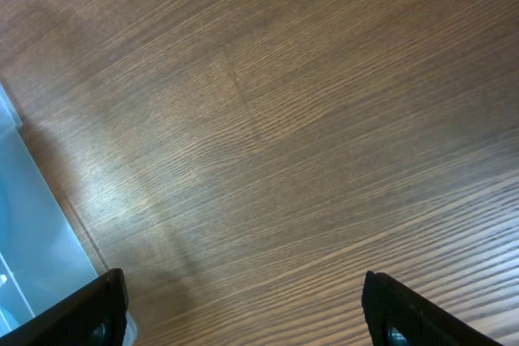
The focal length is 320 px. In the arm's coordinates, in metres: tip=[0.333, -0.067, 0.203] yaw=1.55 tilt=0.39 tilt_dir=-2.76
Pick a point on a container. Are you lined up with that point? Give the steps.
Container: pixel (17, 263)
Where the gripper would land: (289, 189)
Error right in the picture ≈ -0.223 m
Error up in the picture ≈ -0.060 m
Picture right, in the arm's axes = (cos(yaw), sin(yaw)) = (cos(1.55), sin(1.55)) = (0.021, 1.000)
Picture up, in the arm's axes = (-sin(yaw), cos(yaw)) = (-1.000, 0.021)
Move = error right × picture right + error up × picture up = -0.223 × (0.021, 1.000) + (-0.060) × (-1.000, 0.021) = (0.055, -0.224) m
New position = tip + move = (0.333, -0.067) + (0.055, -0.224) = (0.388, -0.291) m
Length of the move = √(0.055² + (-0.224)²) = 0.231 m
Lined up (within 0.02 m)? 0.231 ≥ 0.02, so no
